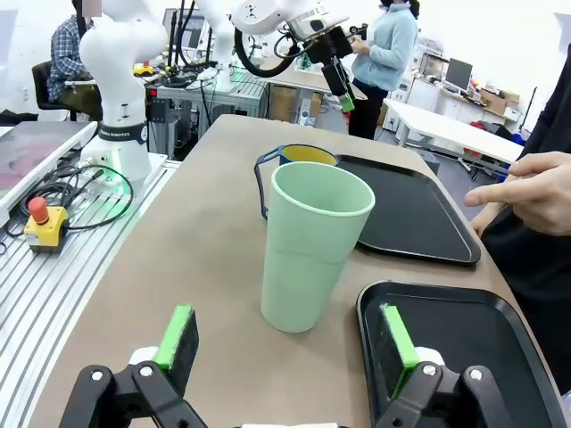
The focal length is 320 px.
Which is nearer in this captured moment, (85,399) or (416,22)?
(85,399)

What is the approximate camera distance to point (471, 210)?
106.21 inches

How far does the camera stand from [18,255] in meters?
0.48

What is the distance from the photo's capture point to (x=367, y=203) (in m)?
0.27

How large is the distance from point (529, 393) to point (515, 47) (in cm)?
513.8

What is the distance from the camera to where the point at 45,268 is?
478mm

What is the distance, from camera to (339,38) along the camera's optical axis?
555 mm

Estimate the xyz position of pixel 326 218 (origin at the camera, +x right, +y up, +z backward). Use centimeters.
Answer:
(2.8, 0.2, -22.8)

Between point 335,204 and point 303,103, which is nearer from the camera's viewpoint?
point 335,204

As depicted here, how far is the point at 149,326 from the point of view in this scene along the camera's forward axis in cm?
30.0

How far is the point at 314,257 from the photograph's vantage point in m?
0.25

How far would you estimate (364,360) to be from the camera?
293 millimetres

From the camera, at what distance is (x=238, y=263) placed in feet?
1.31

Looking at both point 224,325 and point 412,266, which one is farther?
point 412,266

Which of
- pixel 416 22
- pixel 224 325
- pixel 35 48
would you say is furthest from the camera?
pixel 35 48

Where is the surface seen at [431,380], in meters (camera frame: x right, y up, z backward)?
(0.043, -0.047, -0.081)

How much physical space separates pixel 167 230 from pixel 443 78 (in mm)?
4858

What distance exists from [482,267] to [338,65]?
0.47 m

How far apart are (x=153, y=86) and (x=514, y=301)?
196.0cm

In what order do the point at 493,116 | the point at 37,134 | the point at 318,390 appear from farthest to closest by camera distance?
the point at 493,116, the point at 37,134, the point at 318,390

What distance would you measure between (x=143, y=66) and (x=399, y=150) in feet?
5.17

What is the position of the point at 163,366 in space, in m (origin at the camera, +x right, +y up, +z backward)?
(-0.039, -0.046, -0.090)

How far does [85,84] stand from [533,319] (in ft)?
7.57
